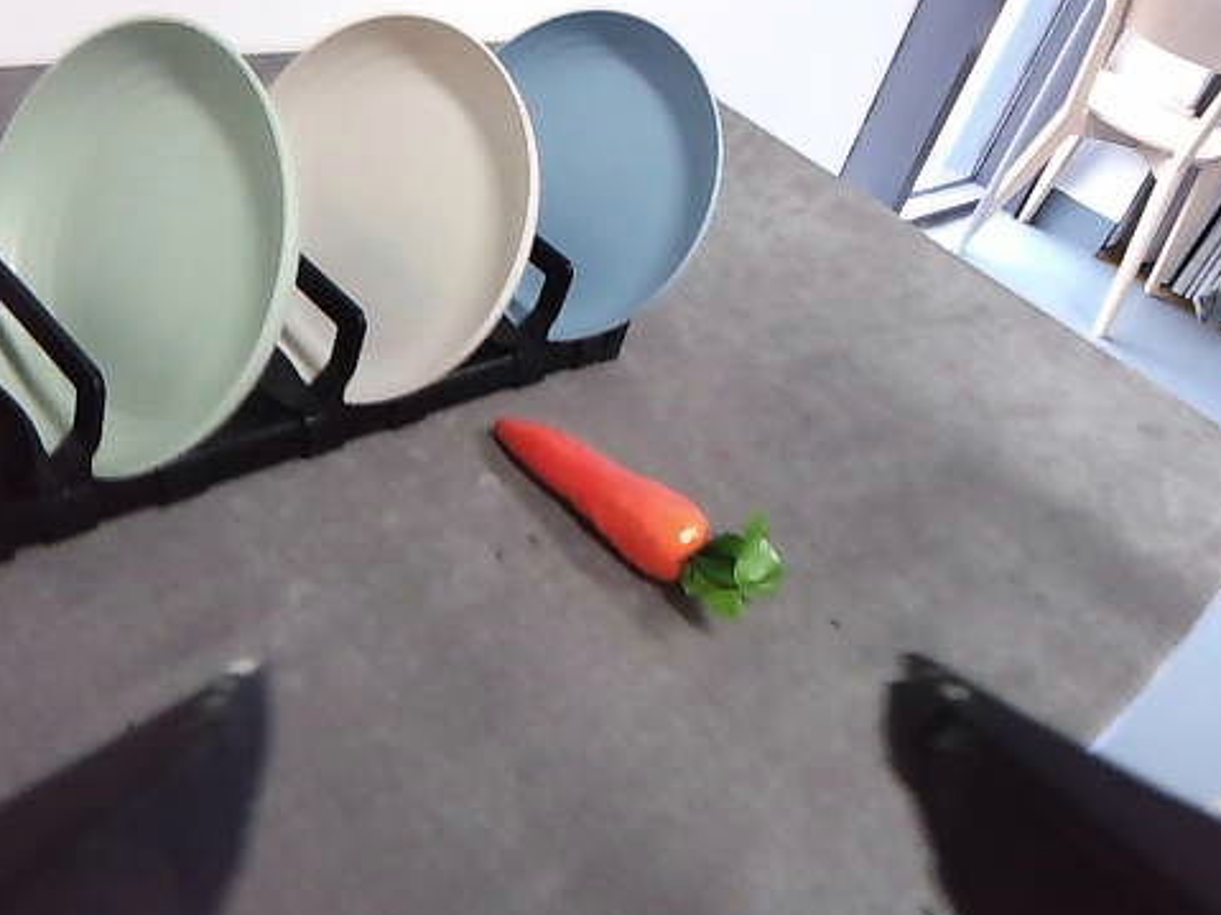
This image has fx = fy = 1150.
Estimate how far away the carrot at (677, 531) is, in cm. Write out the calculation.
Actual span ≈ 16.5 cm
Opposite edges: (502, 444), (778, 582)
Apparent span = √((778 − 502)² + (582 − 444)²) = 309 px
Depth = focal length × actual span ÷ apparent span = 1150 × 16.5 ÷ 309 = 61.4 cm
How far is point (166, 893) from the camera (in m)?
0.105
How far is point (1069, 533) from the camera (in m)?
0.737
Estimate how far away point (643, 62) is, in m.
0.693
